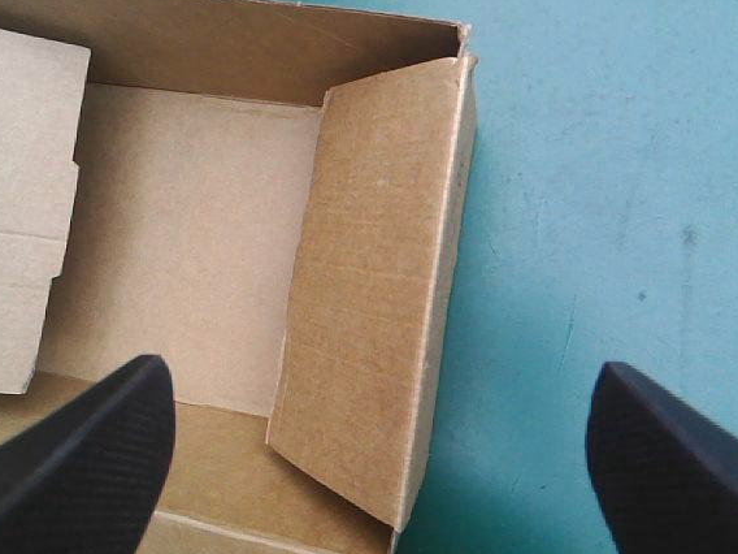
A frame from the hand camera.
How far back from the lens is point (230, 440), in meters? 0.323 m or so.
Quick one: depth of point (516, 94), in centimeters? Looks like 34.2 cm.
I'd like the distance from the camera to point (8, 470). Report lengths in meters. Its depth is about 0.082 m.
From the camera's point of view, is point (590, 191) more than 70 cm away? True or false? False
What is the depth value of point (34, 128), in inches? Point (34, 128) sits about 11.6 in away.
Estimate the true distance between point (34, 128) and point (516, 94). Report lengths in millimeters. Just about 240 mm.
